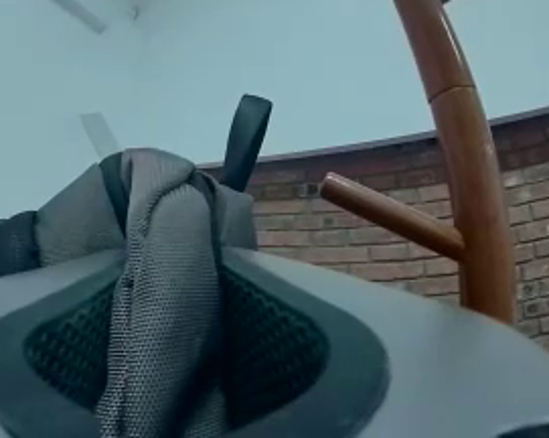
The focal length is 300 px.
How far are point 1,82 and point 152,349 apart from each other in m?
1.221

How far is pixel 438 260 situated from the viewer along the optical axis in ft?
3.376

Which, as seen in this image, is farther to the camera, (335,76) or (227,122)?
(227,122)

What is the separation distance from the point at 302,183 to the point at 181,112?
59.5 centimetres

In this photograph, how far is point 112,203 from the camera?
10.0cm

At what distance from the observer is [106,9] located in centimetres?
110.9

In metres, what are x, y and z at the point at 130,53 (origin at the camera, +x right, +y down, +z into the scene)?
(-0.739, -0.839, 1.311)

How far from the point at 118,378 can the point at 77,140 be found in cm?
133.1

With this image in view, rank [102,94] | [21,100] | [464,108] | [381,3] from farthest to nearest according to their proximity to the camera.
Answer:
[102,94] → [381,3] → [21,100] → [464,108]

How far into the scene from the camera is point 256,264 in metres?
0.106

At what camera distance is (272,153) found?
43.46 inches

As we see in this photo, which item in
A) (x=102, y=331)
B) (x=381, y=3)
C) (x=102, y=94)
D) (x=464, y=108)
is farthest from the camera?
(x=102, y=94)

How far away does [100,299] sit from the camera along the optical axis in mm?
82

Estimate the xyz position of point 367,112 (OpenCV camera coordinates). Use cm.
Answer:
(32.5, -33.6, 100.6)

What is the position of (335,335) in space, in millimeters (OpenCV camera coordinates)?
(14, 27, 75)

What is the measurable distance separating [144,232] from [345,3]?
126.9 centimetres

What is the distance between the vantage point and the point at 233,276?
0.103 metres

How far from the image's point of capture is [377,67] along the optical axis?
38.96 inches

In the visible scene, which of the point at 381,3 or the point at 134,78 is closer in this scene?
the point at 381,3

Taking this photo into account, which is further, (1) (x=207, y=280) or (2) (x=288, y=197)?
(2) (x=288, y=197)

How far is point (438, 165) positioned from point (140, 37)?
150.3 centimetres

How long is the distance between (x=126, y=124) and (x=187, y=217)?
56.33 inches

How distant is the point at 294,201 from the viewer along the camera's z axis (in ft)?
3.862
